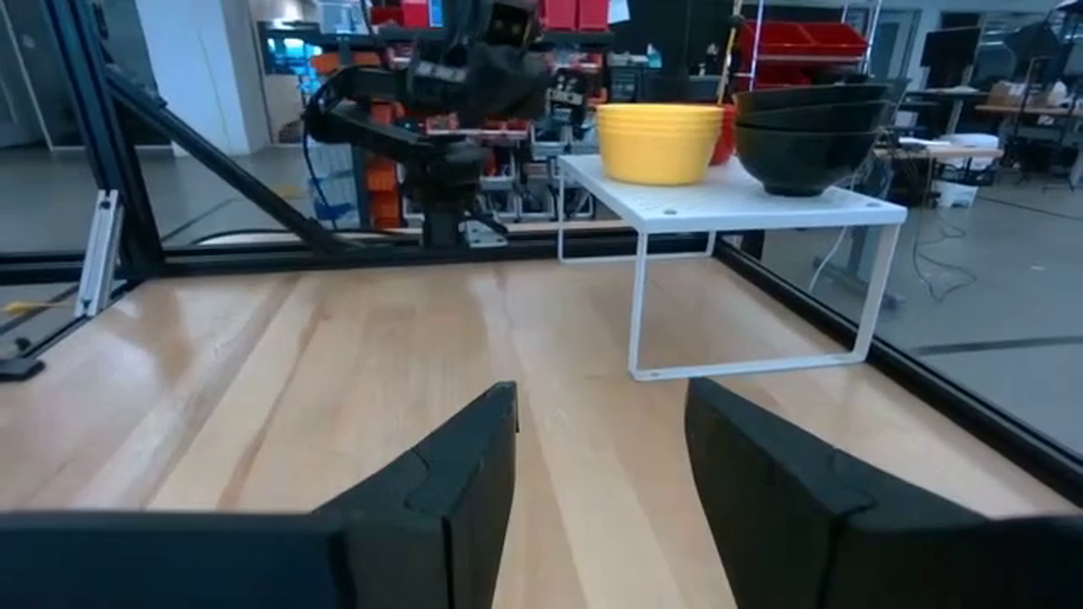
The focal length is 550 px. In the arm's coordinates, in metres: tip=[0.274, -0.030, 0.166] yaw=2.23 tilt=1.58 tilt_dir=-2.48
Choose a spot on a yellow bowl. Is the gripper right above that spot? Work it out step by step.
Yellow bowl: pixel (655, 159)
Going straight down, the gripper lands: below the picture
Gap right in the picture ≈ 0.086 m
Gap up in the picture ≈ 0.405 m
Picture right, in the arm's axes = (cos(yaw), sin(yaw)) = (cos(2.23), sin(2.23)) = (-0.612, 0.790)
Picture up, in the arm's axes = (-sin(yaw), cos(yaw)) = (-0.790, -0.612)
Move = gap right * picture right + gap up * picture up = 0.086 * (-0.612, 0.790) + 0.405 * (-0.790, -0.612) = (-0.373, -0.180) m
New position = tip + move = (0.274, -0.030) + (-0.373, -0.180) = (-0.099, -0.210) m
Length of the move = sqrt((-0.373)^2 + (-0.180)^2) = 0.414 m
Lined up (within 0.02 m)? 0.414 >= 0.02, so no
